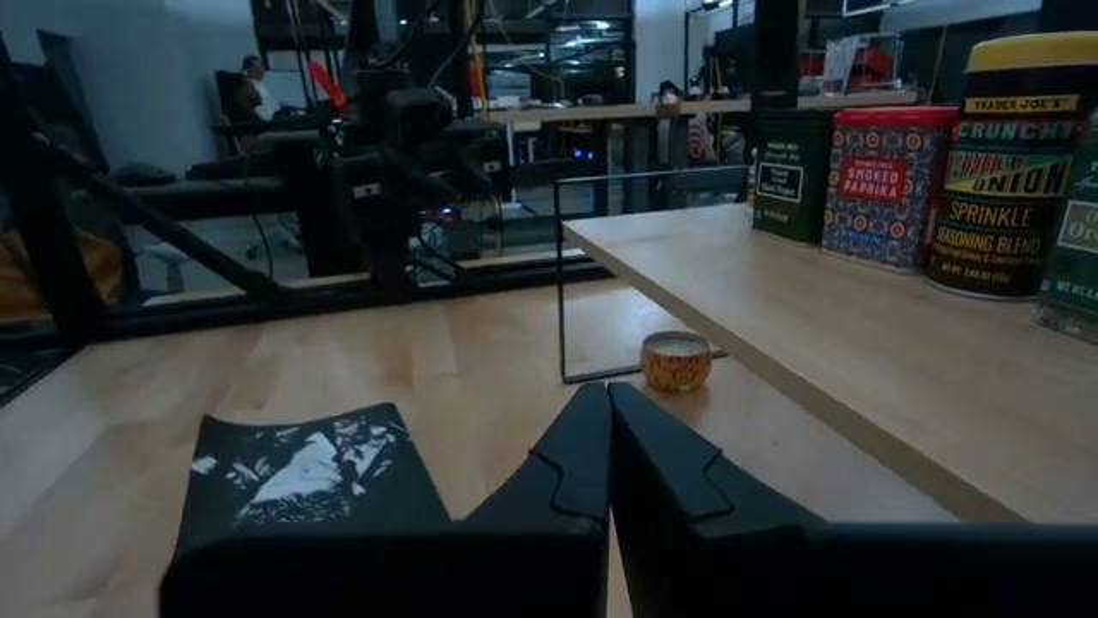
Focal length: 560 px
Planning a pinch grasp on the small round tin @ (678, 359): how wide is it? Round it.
6 cm
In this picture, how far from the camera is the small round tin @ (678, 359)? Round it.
47 cm
